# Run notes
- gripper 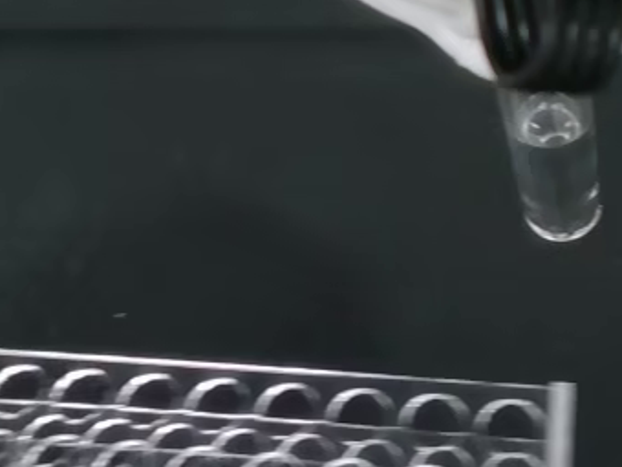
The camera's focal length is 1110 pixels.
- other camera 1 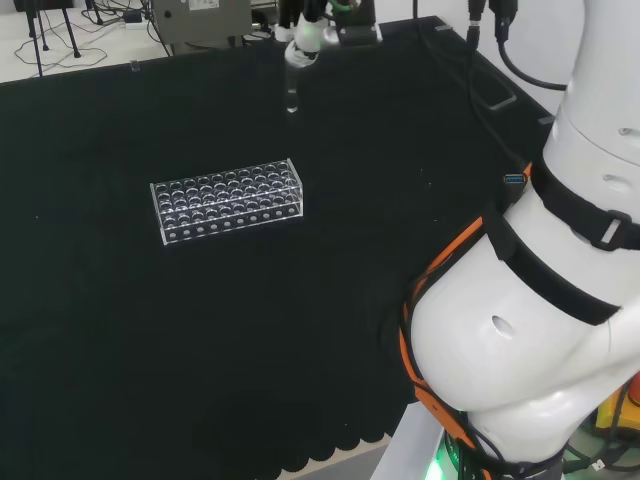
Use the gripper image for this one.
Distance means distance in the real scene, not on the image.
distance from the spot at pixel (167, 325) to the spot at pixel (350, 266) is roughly 0.082 m
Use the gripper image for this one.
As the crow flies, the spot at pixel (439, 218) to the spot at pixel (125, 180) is 0.154 m.
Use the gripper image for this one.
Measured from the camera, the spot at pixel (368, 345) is 0.460 m away.
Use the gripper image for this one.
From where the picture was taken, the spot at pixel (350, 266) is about 0.487 m away.
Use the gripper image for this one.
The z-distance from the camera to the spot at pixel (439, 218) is 0.495 m.
